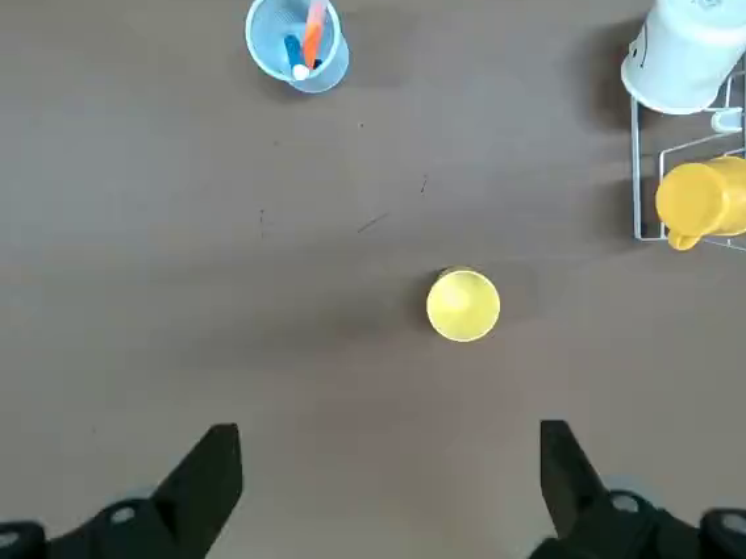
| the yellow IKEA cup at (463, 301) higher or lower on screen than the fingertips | higher |
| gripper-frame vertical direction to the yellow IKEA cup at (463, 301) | down |
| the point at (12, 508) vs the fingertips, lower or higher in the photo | lower |
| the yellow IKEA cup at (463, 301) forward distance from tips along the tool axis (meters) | 0.384 |
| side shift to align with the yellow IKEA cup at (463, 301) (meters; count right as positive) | 0.051 |
